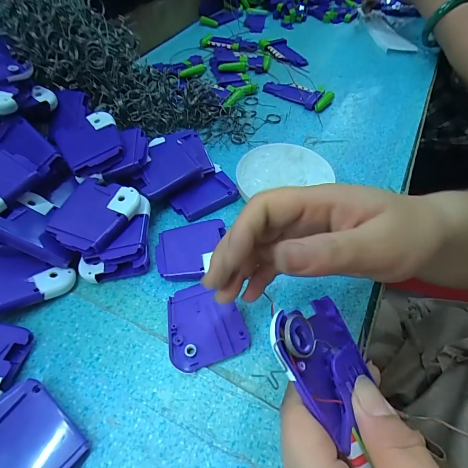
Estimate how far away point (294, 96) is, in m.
0.400
